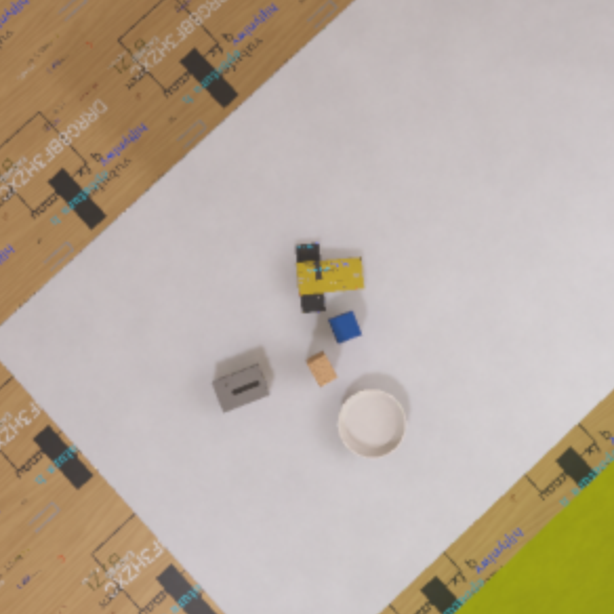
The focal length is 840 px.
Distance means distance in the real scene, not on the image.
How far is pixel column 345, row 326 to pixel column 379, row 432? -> 6.0 inches
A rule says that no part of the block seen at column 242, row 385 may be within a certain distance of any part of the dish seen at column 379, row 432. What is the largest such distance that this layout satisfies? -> 3.8 inches
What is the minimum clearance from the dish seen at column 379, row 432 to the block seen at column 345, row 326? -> 2.7 inches
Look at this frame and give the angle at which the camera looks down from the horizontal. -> 88°
